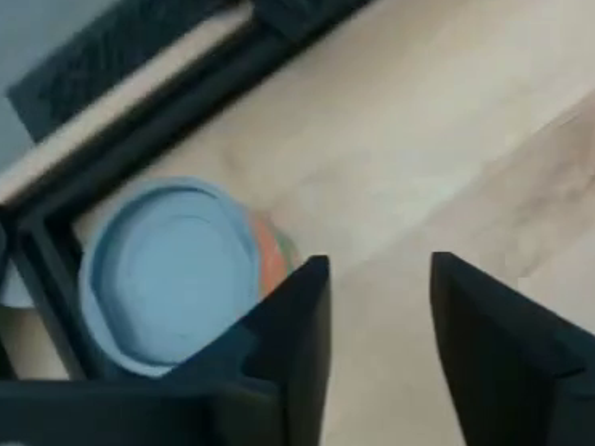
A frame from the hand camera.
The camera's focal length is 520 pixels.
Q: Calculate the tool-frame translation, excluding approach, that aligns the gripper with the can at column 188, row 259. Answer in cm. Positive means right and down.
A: -6.7, 4.2
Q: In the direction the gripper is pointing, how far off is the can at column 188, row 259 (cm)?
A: 8.8
